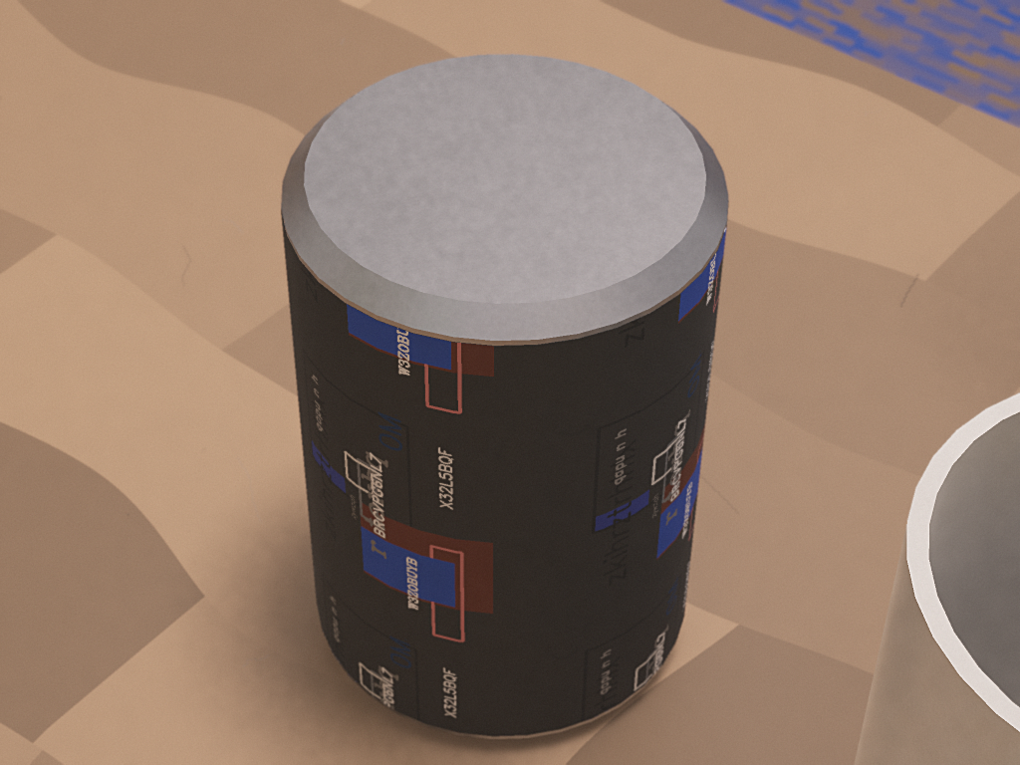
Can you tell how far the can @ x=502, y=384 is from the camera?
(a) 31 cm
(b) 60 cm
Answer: a
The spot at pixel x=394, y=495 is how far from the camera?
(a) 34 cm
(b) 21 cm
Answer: a
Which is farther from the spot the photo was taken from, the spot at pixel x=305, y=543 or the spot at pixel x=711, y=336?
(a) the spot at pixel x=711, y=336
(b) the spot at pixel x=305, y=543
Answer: b
